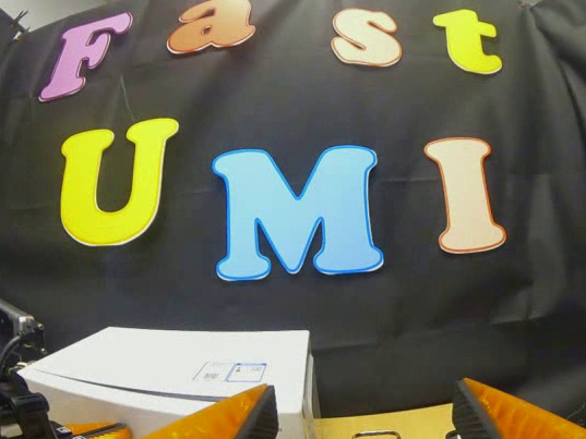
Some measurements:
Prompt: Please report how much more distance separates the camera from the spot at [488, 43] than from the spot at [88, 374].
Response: Something like 39.0 cm.

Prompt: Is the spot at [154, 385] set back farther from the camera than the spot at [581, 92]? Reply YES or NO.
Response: NO

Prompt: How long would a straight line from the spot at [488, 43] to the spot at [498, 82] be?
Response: Roughly 16.0 cm.

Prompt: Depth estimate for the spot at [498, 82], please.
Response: Estimated at 74.7 cm.

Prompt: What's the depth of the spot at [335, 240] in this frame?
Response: The depth is 69.6 cm.

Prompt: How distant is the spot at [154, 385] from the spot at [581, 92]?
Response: Approximately 115.1 cm.

